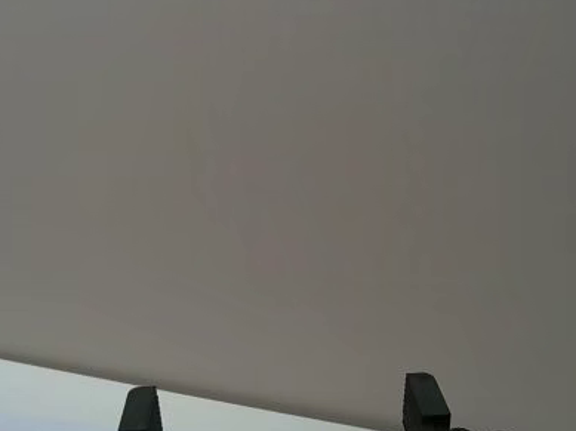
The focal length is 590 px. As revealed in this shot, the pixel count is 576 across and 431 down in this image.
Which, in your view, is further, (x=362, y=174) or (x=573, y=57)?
(x=362, y=174)

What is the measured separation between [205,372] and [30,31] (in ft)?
0.909

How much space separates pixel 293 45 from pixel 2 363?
351mm

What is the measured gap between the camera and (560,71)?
1.044ft

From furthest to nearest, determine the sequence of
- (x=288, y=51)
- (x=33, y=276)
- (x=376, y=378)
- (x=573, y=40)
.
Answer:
1. (x=33, y=276)
2. (x=376, y=378)
3. (x=288, y=51)
4. (x=573, y=40)

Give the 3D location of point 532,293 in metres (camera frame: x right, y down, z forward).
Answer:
(0.151, 0.049, 0.364)

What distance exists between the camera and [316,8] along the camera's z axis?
1.113ft

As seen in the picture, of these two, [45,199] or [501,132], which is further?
[45,199]

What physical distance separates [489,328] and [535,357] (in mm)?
35

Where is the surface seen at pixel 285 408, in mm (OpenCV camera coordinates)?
(-2, 149, 445)

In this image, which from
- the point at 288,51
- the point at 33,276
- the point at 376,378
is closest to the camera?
the point at 288,51

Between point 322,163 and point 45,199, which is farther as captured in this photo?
point 45,199

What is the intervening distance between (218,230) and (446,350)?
17.6cm

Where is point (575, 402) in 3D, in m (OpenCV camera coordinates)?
(0.189, 0.123, 0.381)

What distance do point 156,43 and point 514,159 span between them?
22.8 centimetres

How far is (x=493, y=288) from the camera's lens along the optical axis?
36.9 centimetres

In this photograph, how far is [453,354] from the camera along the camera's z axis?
393mm

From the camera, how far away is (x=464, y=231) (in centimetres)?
36.2

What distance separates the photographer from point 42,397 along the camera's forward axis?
17.23 inches

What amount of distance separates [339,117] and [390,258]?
0.316ft

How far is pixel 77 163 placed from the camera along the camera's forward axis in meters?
0.417

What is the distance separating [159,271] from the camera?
0.431 meters

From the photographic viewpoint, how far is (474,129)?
340 millimetres
